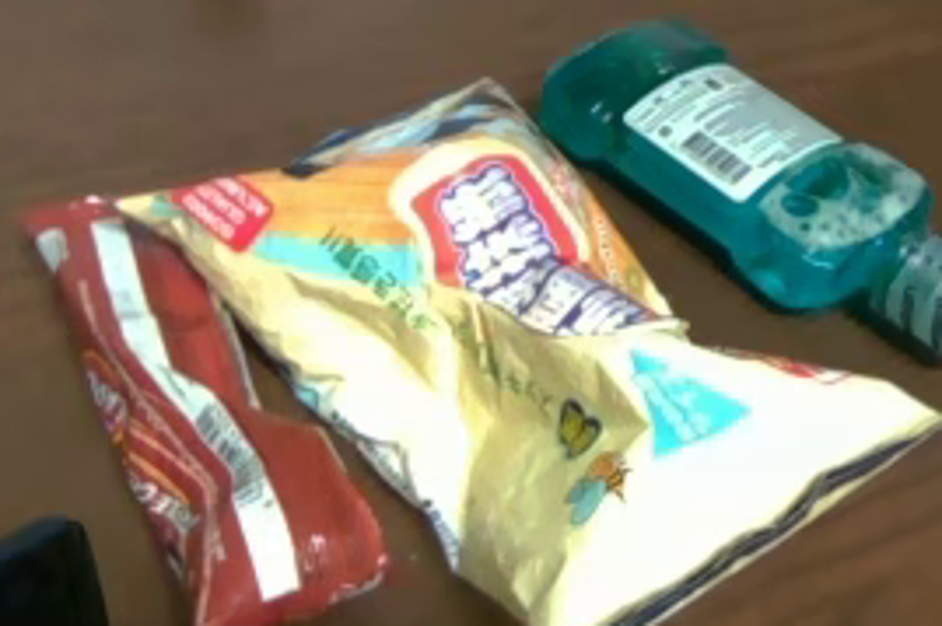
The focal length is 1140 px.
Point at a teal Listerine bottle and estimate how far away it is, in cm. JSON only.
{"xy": [793, 197], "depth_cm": 36.6}
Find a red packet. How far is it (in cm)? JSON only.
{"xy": [264, 526], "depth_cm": 25.5}
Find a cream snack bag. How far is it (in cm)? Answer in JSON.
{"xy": [614, 456], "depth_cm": 24.4}
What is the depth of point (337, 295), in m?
0.303
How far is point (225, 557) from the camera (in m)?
0.251
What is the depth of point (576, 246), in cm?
31.1
